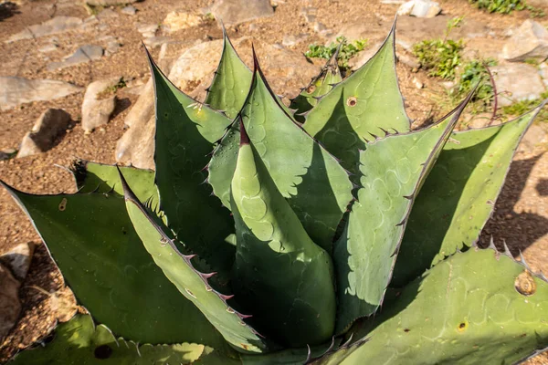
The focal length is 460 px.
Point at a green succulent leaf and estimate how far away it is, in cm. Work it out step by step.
Location: (383, 215)
Opposite edges: (337, 332), (468, 97)
Apparent span = √((468 - 337)² + (332 - 97)²) = 269 px
Physical span ≈ 33.0 cm
Depth = focal length · physical span / apparent span = 460 · 33.0 / 269 = 56.4 cm
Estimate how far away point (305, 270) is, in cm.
55.3
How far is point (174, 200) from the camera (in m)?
0.599
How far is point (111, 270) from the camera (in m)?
0.541
